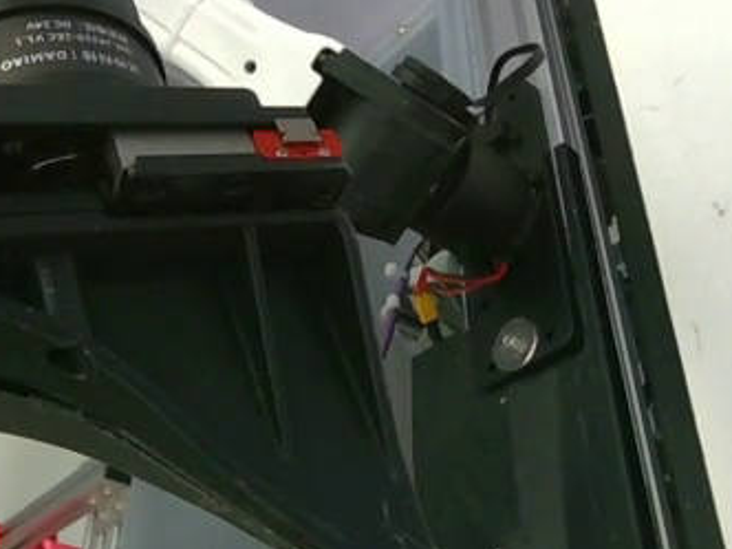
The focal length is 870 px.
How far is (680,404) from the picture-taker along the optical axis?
363 mm

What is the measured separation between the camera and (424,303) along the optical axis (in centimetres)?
48.4

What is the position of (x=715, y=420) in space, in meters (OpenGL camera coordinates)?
(0.138, -0.057, -0.346)

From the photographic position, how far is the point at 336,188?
0.177 meters

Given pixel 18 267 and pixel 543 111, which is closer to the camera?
pixel 18 267

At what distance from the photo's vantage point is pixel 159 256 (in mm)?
159

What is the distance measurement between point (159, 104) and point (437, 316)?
0.348 metres

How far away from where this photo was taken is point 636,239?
41.8 cm

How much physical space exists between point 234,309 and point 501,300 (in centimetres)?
31.2

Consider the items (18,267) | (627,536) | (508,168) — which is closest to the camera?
(18,267)

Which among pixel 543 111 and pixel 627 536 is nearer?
pixel 627 536

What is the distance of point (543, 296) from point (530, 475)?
8.8 cm

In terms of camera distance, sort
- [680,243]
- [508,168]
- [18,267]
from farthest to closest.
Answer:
[508,168], [680,243], [18,267]

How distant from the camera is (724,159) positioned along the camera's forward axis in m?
0.390

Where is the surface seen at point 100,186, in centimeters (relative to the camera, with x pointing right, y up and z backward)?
(-4.8, 1.6, -15.7)

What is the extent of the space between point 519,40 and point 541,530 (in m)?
0.302

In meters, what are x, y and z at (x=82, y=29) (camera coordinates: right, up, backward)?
(-0.057, 0.049, -0.171)

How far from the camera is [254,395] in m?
0.157

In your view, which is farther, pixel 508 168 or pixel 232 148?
pixel 508 168

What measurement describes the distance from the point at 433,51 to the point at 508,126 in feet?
0.558

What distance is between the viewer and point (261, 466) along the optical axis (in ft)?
0.496

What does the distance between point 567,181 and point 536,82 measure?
82 millimetres

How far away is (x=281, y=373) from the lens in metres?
0.163
